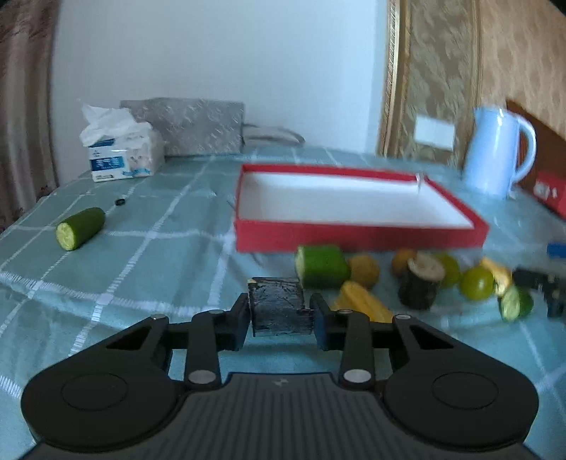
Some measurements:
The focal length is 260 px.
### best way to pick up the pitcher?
Grip it by the handle, keep it upright.

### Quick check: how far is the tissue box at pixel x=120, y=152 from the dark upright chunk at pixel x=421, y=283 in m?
Approximately 0.48 meters.

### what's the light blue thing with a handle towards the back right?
It's a light blue pitcher.

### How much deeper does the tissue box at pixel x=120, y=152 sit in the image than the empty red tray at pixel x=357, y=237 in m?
Approximately 0.15 meters.

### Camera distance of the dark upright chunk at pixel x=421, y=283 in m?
Approximately 0.18 meters.

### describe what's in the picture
A black gripper is over a table with a blue-green striped cloth, with a red-rimmed white tray, a scatter of green, yellow and brown food-like pieces, a tissue box and a light blue pitcher.

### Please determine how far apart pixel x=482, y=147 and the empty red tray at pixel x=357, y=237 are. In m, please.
Approximately 0.57 meters.

